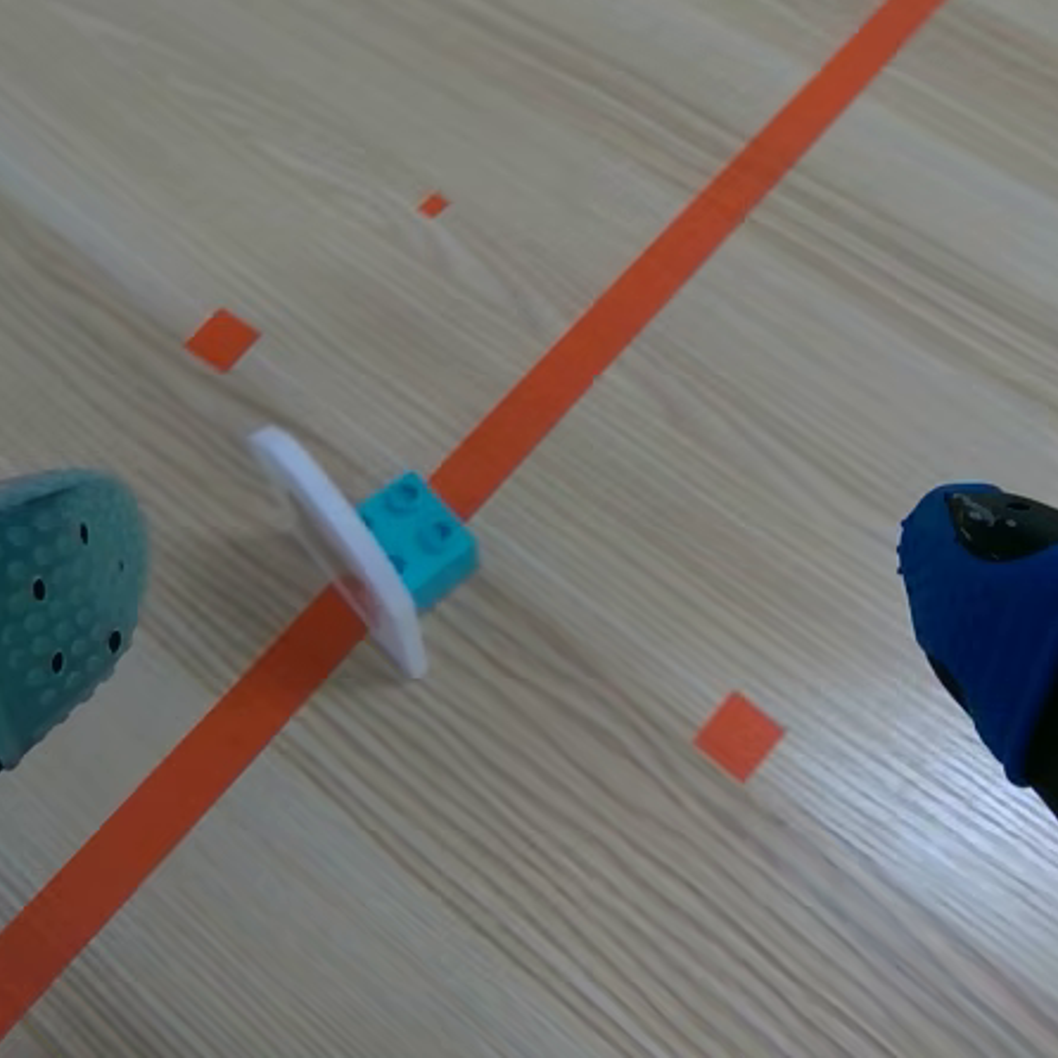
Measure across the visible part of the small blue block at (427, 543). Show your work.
Physical span ~ 3.6 cm
Opposite edges: (389, 483), (455, 587)
Span in the image = sqrt((455 - 389)**2 + (587 - 483)**2) = 123 px
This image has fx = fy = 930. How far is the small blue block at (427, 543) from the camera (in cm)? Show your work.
Depth = focal length * physical span / span in the image = 930 * 3.6 / 123 = 27.2 cm
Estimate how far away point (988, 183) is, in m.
0.36
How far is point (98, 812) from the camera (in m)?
0.26
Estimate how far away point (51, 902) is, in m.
0.25
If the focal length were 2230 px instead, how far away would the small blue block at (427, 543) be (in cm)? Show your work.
Depth = focal length * physical span / span in the image = 2230 * 3.6 / 123 = 65.3 cm
